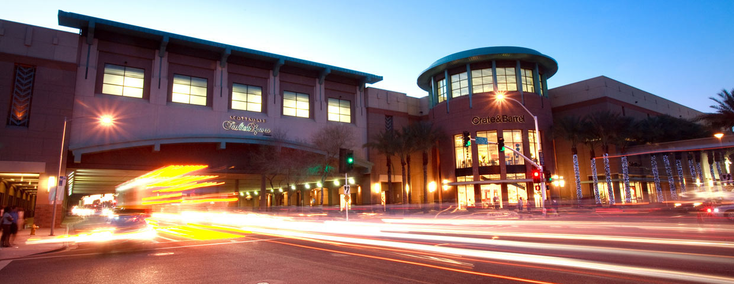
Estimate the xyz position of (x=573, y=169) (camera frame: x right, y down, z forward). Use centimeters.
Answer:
(2711, 362, 5331)

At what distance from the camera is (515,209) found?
4541 centimetres

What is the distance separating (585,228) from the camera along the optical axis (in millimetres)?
16891

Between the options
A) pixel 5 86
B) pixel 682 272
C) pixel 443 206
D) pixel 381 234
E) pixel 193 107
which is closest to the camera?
pixel 682 272

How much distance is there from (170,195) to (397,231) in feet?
103

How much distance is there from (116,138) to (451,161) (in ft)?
125

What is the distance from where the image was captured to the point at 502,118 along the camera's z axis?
5144 cm

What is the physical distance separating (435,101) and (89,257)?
159 ft

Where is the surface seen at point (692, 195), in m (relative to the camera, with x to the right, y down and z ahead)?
(21.28, 3.50, 26.55)

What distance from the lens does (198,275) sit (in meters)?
10.1

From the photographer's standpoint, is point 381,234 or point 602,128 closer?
point 381,234

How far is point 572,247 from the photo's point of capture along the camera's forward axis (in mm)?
12445

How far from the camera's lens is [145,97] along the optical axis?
4000 cm

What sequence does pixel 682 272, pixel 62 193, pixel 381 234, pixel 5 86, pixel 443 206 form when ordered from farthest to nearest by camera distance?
pixel 443 206
pixel 5 86
pixel 62 193
pixel 381 234
pixel 682 272

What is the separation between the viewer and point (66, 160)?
3406 centimetres

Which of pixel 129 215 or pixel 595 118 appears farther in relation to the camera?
pixel 595 118

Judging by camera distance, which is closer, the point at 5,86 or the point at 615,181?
the point at 5,86

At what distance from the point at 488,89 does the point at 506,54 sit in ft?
16.0

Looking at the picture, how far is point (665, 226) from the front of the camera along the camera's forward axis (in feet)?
52.3

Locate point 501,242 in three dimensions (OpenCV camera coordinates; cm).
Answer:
(452, 337, 1362)

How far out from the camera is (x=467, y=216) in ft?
102

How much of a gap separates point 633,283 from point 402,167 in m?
45.3

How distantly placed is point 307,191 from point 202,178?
68.1ft
